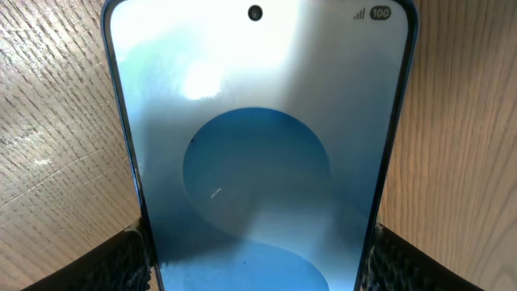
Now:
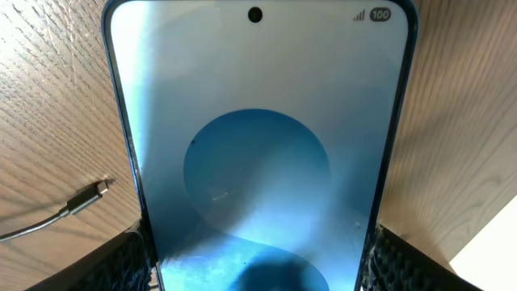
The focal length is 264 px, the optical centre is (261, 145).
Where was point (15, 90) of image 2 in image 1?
out of view
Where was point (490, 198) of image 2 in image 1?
out of view
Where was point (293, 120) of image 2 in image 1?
moved
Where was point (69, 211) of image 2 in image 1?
out of view
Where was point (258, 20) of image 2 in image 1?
moved
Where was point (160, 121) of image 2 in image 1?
moved
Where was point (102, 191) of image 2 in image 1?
out of view
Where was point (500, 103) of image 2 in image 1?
[472, 266]
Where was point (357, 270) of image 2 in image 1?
moved
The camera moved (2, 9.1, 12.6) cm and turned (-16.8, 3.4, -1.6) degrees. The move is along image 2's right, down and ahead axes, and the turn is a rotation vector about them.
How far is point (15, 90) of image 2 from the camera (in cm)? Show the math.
Match in image 1: out of view, so can't triangulate
Depth by eye ≈ 12.9 cm
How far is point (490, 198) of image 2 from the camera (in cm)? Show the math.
Match in image 1: out of view, so can't triangulate
Depth by eye ≈ 42.1 cm
